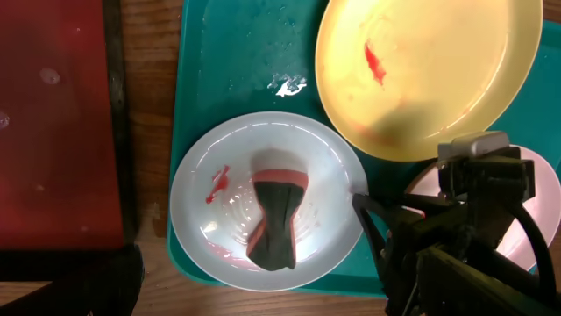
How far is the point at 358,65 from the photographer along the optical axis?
0.812ft

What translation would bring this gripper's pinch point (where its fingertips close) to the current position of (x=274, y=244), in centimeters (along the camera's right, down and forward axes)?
(-0.6, 4.6, 17.2)

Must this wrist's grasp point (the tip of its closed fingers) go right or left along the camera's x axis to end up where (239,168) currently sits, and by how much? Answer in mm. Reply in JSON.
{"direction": "left", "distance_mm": 39}

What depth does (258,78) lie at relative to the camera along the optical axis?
25.3 centimetres

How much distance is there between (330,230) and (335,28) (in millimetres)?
195

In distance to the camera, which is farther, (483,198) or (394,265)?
(394,265)

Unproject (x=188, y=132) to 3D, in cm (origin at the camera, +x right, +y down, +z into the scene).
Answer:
(-8.5, -2.4, 25.8)

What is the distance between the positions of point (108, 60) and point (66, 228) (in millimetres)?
170

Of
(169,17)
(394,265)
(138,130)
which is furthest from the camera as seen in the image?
(138,130)

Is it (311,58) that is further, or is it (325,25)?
(311,58)

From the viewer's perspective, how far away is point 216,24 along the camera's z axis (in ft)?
0.78

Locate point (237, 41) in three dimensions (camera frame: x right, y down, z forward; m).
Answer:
(-0.038, -0.100, 0.243)

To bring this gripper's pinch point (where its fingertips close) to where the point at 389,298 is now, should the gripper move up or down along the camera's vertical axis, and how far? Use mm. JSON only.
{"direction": "down", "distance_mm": 67}

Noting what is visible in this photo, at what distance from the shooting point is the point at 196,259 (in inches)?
11.06

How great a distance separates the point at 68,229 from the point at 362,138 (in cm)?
29.7

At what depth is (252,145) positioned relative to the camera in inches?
10.50

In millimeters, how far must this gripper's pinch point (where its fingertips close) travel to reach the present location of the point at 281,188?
156

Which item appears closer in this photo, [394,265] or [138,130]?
[394,265]

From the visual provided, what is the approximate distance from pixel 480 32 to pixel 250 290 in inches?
12.74

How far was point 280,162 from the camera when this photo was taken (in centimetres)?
27.5

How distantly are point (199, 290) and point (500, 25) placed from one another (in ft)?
1.28

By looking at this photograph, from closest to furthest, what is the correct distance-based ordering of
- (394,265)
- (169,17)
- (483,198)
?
(483,198), (394,265), (169,17)

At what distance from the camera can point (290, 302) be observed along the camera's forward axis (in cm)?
33.4

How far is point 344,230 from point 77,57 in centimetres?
29.0

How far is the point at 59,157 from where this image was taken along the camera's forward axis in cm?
25.5

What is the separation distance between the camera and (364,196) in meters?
0.27

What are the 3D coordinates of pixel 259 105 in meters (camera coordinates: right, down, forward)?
(-0.020, -0.048, 0.259)
